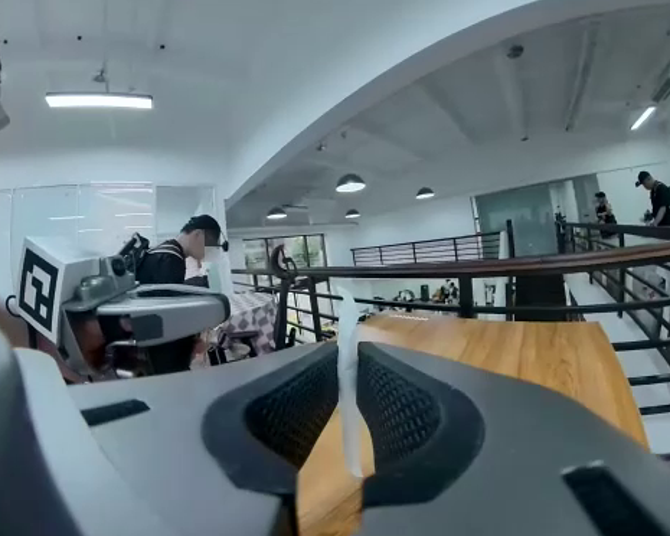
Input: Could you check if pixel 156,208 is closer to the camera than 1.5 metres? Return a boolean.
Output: False
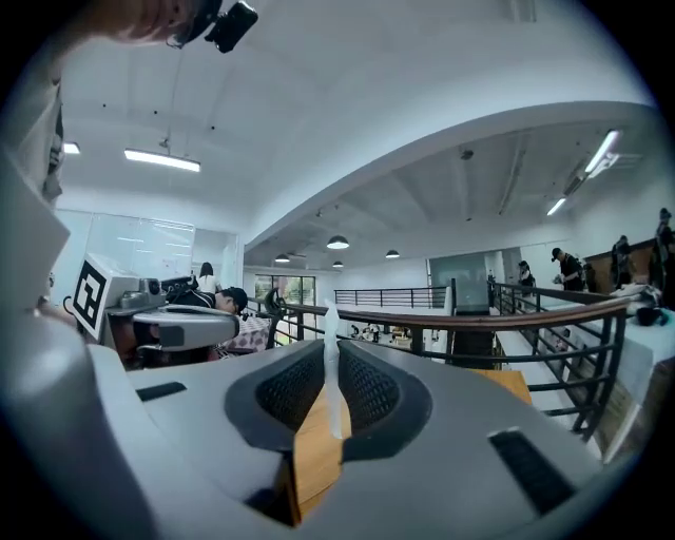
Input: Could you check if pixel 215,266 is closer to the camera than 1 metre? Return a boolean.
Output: False
